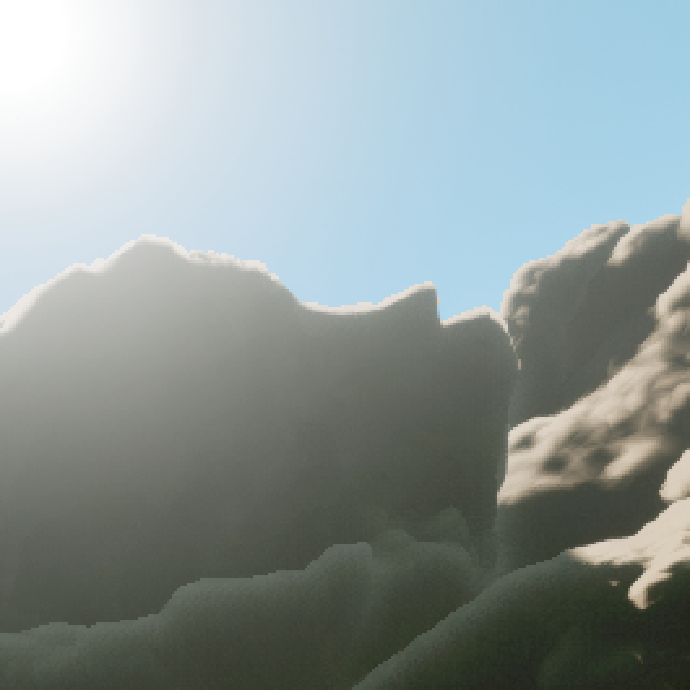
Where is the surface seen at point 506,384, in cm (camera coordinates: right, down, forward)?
(1052, 264, 5367)

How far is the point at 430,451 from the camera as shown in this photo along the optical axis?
49.5 metres

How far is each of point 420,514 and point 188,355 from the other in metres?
14.1

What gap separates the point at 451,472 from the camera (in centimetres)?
4887

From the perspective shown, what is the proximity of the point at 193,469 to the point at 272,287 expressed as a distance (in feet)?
42.9

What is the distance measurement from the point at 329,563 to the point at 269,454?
1679 centimetres

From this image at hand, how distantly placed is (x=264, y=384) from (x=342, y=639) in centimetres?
1907

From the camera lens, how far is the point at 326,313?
5008 cm

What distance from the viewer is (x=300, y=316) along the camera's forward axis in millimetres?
49224

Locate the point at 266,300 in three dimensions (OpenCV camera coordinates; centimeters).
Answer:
(-381, -191, 4718)

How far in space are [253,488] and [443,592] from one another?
45.3ft

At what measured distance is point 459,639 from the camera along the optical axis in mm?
18277

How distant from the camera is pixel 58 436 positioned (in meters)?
38.0

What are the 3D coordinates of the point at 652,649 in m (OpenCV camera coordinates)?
(6.32, 6.25, 15.68)

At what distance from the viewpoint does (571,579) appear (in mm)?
18851

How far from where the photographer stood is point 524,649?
1856 cm

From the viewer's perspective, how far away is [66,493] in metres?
37.3

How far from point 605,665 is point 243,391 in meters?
29.4
